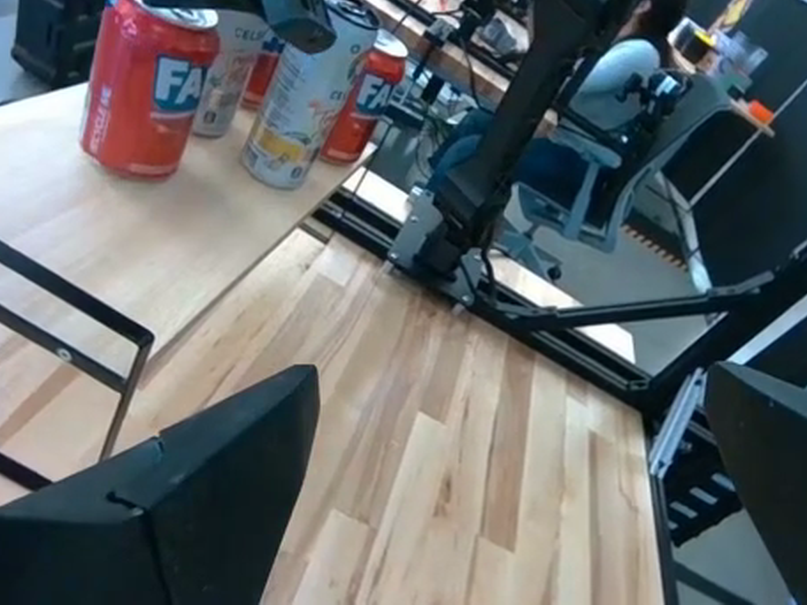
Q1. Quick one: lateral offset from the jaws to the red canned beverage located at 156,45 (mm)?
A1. My estimate is 201 mm to the left.

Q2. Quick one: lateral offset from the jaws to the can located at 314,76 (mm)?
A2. My estimate is 123 mm to the left.

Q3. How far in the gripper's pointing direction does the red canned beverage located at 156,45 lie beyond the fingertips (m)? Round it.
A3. Close to 0.28 m.

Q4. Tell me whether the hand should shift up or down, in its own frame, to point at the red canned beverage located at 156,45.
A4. The gripper should go up.

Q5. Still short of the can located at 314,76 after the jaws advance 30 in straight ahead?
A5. no

